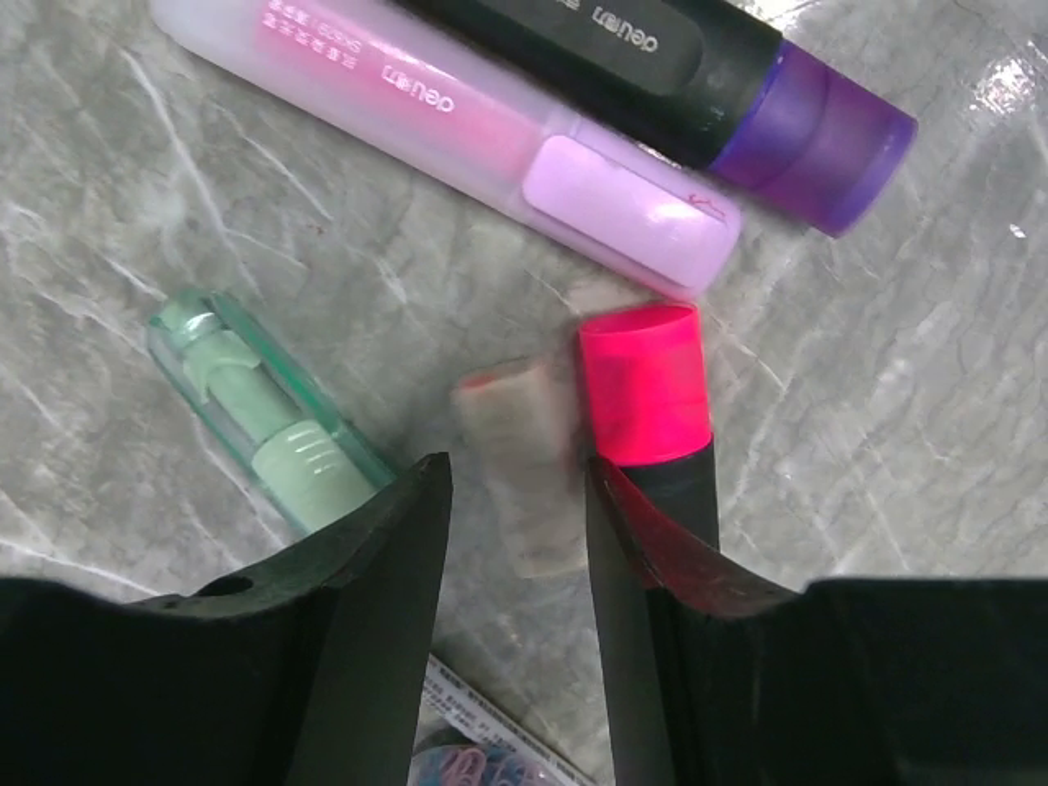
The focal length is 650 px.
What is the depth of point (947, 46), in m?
0.13
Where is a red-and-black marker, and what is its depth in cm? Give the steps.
Location: (642, 352)
Opposite edges: (595, 436), (709, 423)
Size in the image = √((709 - 595)² + (436 - 423)²) = 115 px
Actual size ≈ 2.6 cm
Depth = focal length × actual size / size in the image = 650 × 2.6 / 115 = 14.7 cm
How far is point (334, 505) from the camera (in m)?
0.15
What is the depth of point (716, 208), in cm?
12.7
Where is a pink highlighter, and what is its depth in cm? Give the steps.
Location: (365, 66)
Opposite edges: (419, 169), (479, 55)
Size in the image = √((479 - 419)² + (169 - 55)²) = 129 px
Actual size ≈ 2.4 cm
Depth = focal length × actual size / size in the image = 650 × 2.4 / 129 = 12.1 cm
